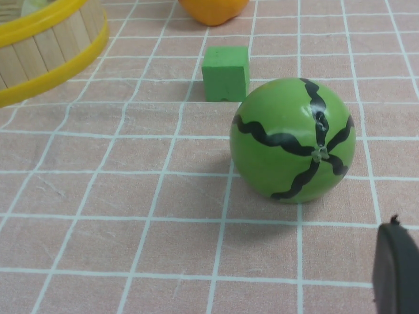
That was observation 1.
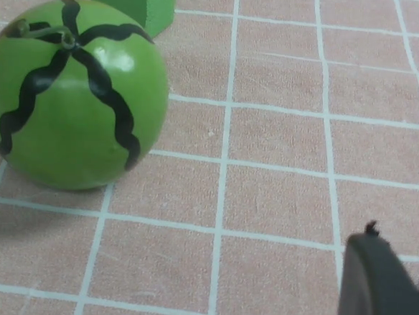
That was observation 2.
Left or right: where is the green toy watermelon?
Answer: left
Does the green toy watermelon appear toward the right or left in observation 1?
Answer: right
